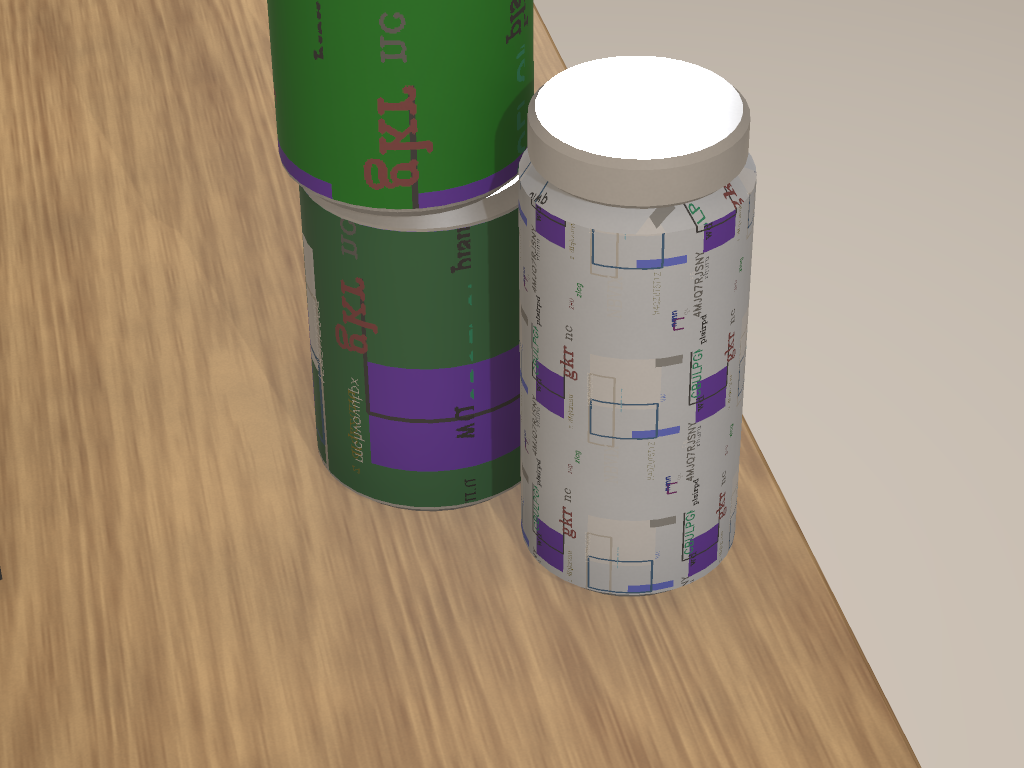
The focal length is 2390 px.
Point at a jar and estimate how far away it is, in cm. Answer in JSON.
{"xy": [633, 321], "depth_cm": 64.1}
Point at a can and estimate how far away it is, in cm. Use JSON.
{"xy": [416, 350], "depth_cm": 69.9}
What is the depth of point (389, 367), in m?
0.704
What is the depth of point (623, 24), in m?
2.634
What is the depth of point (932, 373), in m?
2.104
